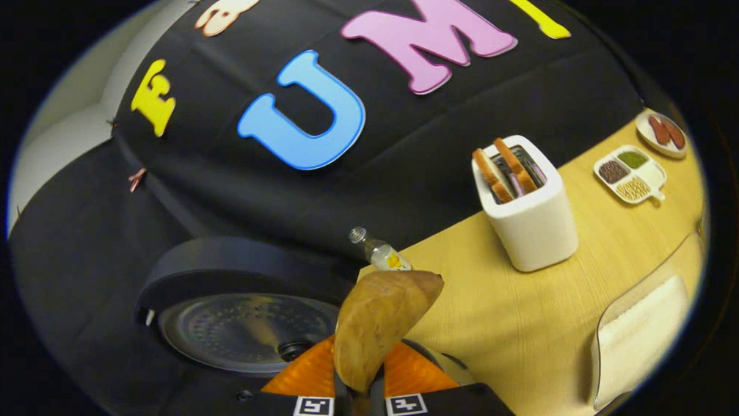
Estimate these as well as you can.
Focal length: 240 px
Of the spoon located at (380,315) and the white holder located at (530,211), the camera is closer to the spoon.
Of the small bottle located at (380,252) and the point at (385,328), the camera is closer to the point at (385,328).
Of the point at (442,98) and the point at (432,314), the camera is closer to the point at (432,314).
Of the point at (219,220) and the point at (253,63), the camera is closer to the point at (253,63).
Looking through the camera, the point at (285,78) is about 488mm away.
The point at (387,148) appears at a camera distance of 570mm.
